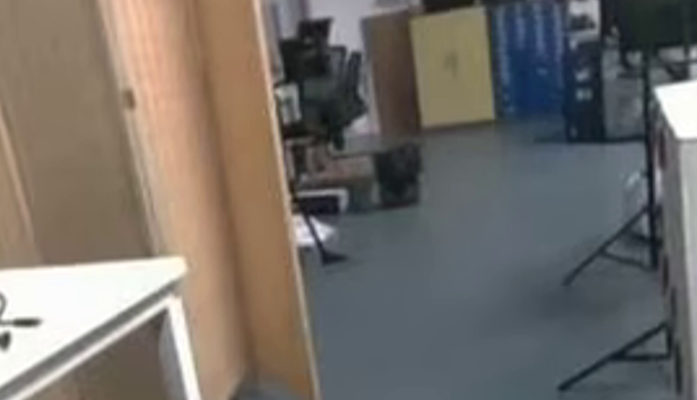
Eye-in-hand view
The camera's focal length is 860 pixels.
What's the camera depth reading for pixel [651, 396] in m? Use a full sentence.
The distance between the camera and pixel [651, 396] comes out to 2.31 m.
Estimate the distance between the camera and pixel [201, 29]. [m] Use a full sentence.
Along the camera's viewing axis, pixel [201, 29] is 2.46 m out.
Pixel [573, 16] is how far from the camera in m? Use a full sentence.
From the lens, pixel [573, 16] is about 7.10 m away.
